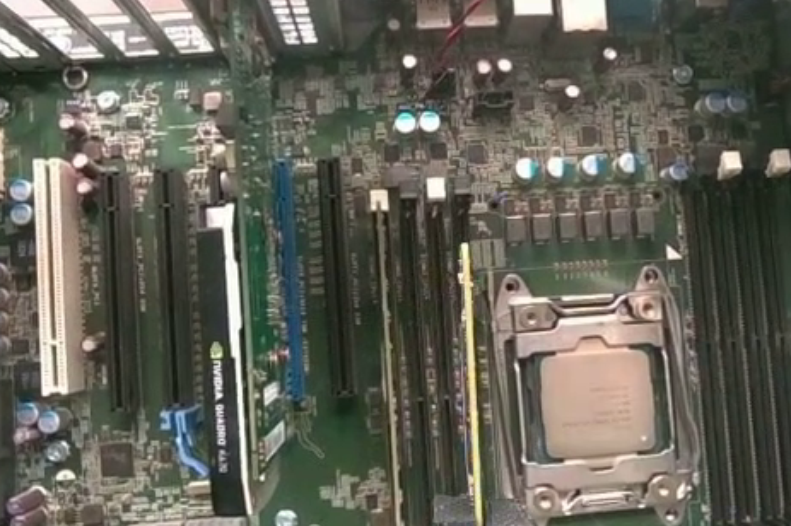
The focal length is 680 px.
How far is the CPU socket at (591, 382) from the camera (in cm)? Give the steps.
Actual size ~ 8.3 cm
Edge pixels: (583, 296), (604, 511)
Apparent size = sqrt((604 - 583)**2 + (511 - 296)**2) = 216 px
Distance = focal length * actual size / apparent size = 680 * 8.3 / 216 = 26.1 cm
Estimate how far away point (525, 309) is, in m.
0.259
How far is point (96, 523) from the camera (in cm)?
24.8
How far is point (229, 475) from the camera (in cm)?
18.9
